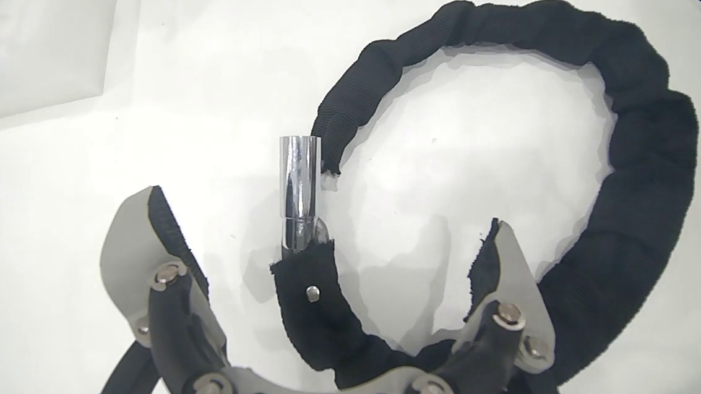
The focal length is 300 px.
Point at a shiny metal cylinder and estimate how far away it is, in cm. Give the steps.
Position in the image: (297, 192)
Opposite edges: (300, 136), (300, 250)
Span in the image = 250 - 136 = 114 px
Actual span: about 5.0 cm
Distance from the camera = focal length * actual span / span in the image = 300 * 5.0 / 114 = 13.2 cm
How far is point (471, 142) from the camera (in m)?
0.161
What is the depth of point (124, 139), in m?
0.186
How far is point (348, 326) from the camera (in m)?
0.126
